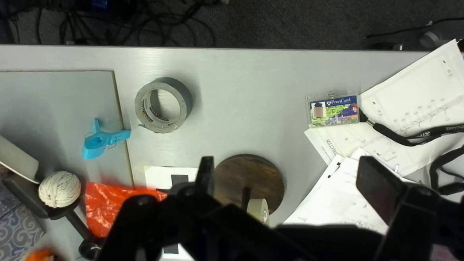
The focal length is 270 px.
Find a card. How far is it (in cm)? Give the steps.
Position in the image: (334, 111)
Edge pixels: (332, 98), (335, 124)
Apparent span = √((335 − 332)² + (124 − 98)²) = 26 px
Actual span ≈ 5.2 cm
Distance from the camera = focal length × actual span ÷ apparent span = 270 × 5.2 ÷ 26 = 54.0 cm
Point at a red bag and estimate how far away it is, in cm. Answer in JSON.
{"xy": [105, 206], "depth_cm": 63.6}
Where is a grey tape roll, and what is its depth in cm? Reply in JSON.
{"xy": [185, 98], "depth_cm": 51.3}
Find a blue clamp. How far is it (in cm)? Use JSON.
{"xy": [98, 143], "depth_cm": 52.9}
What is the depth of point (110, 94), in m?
0.566
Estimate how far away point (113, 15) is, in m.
1.273
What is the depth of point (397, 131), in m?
0.529
